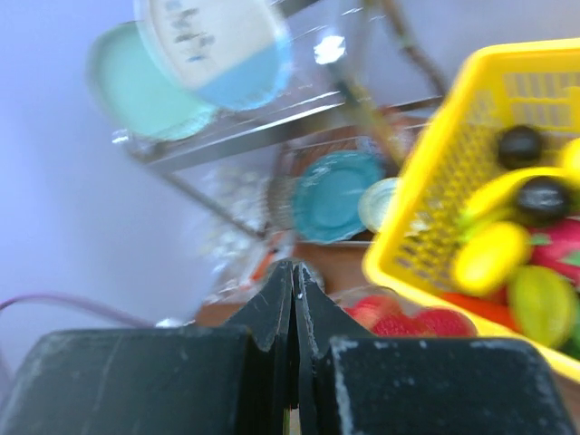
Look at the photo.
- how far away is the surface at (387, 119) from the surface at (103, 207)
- 59 centimetres
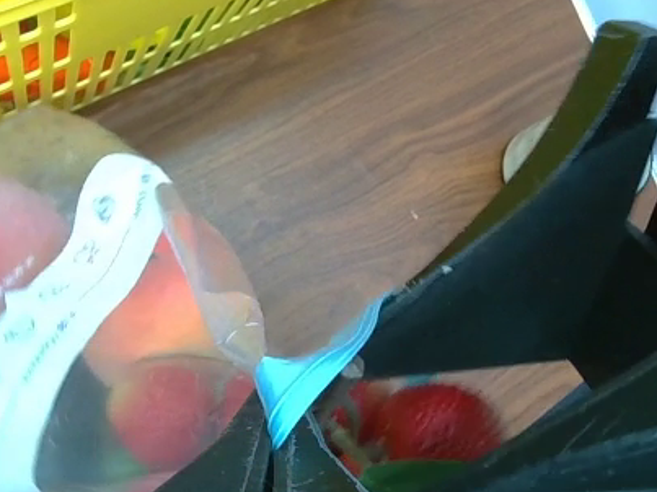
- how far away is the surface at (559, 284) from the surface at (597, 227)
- 2 centimetres
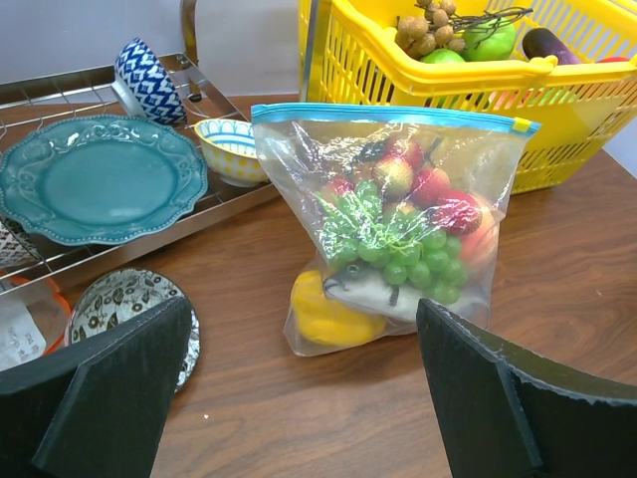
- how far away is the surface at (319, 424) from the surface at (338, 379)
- 5 centimetres
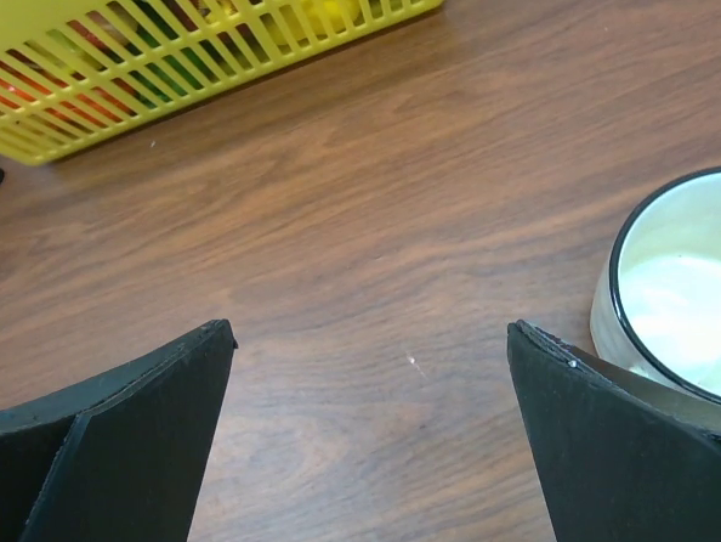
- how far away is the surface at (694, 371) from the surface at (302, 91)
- 31 centimetres
